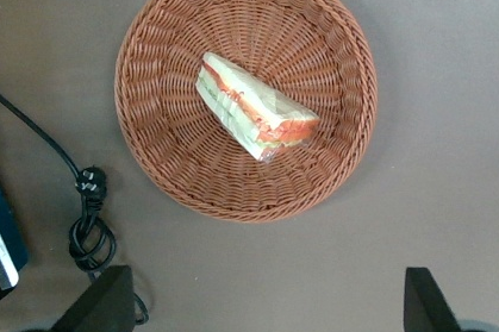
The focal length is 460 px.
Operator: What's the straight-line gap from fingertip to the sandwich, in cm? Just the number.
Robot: 30.7
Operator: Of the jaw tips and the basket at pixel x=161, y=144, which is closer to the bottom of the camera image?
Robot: the jaw tips
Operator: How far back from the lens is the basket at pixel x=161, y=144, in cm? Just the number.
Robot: 55.1
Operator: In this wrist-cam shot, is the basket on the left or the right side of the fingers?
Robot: left
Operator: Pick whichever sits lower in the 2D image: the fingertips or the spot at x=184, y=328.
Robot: the spot at x=184, y=328
